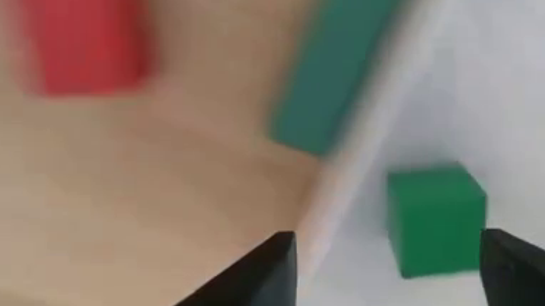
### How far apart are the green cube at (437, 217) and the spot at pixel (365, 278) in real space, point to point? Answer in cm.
~5.7 centimetres

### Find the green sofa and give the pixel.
I'd need a view that shows the green sofa, and this one doesn't.

